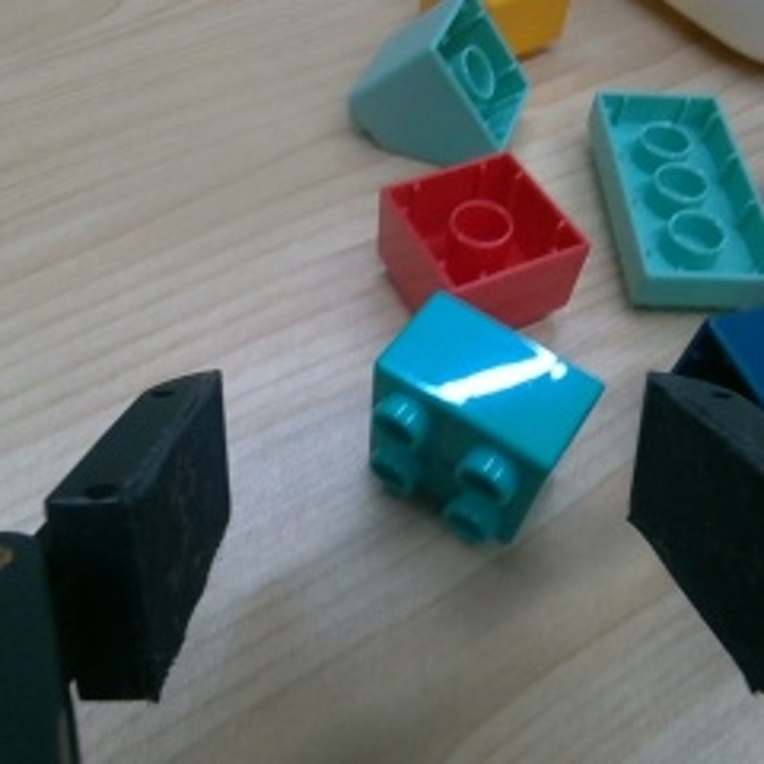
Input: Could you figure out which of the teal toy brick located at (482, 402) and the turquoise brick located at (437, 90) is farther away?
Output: the turquoise brick
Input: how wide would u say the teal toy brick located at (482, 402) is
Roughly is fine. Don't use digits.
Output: three centimetres
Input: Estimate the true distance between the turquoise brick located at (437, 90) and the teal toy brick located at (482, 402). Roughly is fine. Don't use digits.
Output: nine centimetres
